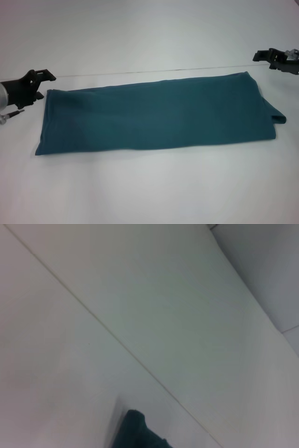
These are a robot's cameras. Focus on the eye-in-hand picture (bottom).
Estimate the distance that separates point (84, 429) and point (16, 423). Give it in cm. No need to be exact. I'd say 5 cm.
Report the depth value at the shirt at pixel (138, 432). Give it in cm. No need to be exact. Looks like 25 cm.
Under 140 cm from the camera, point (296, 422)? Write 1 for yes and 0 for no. 1
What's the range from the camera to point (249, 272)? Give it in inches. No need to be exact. About 32 in.
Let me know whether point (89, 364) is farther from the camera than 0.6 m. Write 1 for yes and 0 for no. 0
